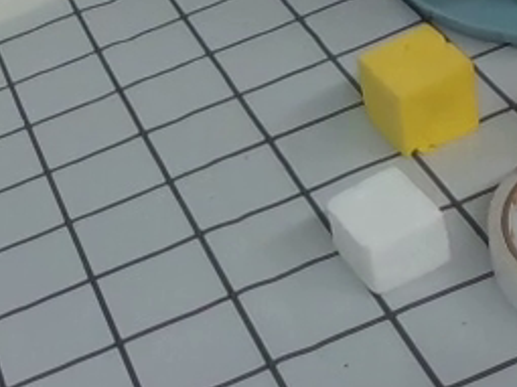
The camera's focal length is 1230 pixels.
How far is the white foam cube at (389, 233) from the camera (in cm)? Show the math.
Real size: about 4.1 cm
Endpoints: (363, 180), (412, 278)
Size in pixels = sqrt((412 - 363)^2 + (278 - 180)^2) = 110 px
Distance from the camera = focal length * real size / size in pixels = 1230 * 4.1 / 110 = 45.8 cm
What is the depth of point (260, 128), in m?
0.551
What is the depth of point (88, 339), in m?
0.482
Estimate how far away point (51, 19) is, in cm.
66.4
